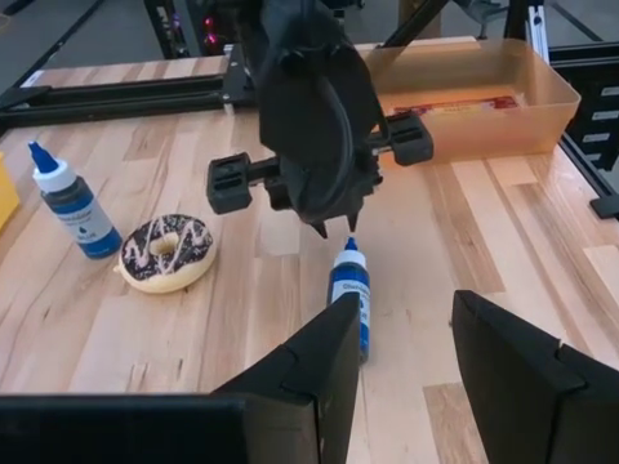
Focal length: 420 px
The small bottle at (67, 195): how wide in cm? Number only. 3.6
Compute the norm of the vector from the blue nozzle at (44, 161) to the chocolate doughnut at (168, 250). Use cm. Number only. 11.8
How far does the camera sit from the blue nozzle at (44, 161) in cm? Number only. 33.8
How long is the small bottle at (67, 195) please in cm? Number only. 11.6
